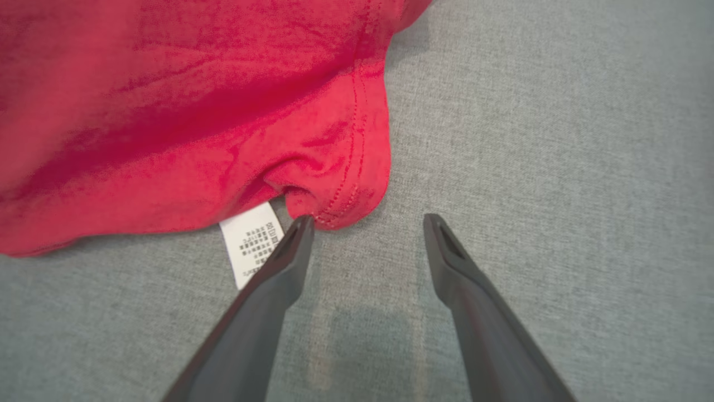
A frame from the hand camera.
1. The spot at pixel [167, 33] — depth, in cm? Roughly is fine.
From the look of it, the spot at pixel [167, 33] is 10 centimeters from the camera.
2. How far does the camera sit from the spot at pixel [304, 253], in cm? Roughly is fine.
The distance between the lens and the spot at pixel [304, 253] is 9 centimeters.
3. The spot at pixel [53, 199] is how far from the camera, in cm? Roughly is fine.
Measured from the camera, the spot at pixel [53, 199] is 11 centimeters away.
